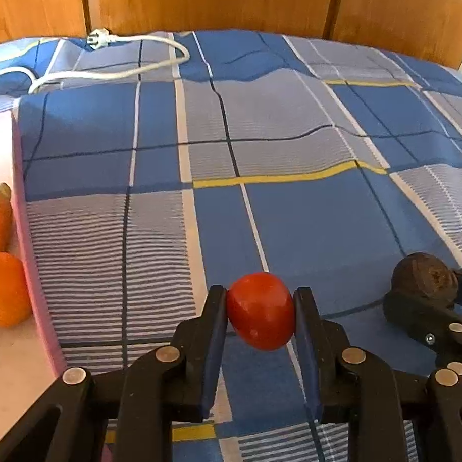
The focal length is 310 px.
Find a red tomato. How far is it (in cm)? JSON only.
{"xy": [259, 300], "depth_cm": 10.7}
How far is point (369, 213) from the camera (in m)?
0.207
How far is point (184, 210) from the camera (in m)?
0.194
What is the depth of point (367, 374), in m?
0.068
